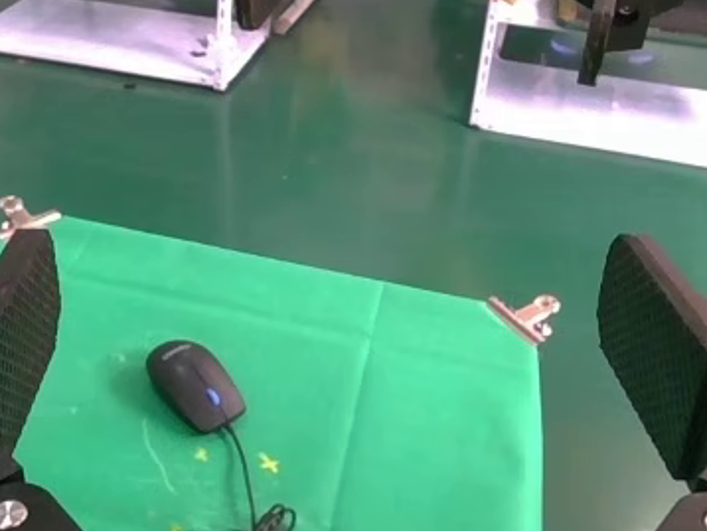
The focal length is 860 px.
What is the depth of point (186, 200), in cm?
218.1
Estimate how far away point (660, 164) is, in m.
2.426
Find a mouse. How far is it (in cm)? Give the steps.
Location: (196, 387)
Edges: (162, 345), (227, 424)
Size in pixels = √((227 - 162)² + (424 - 345)²) = 102 px
Real size ≈ 8.8 cm
Depth = focal length · real size / size in pixels = 860 · 8.8 / 102 = 74.2 cm
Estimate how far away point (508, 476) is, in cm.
69.2
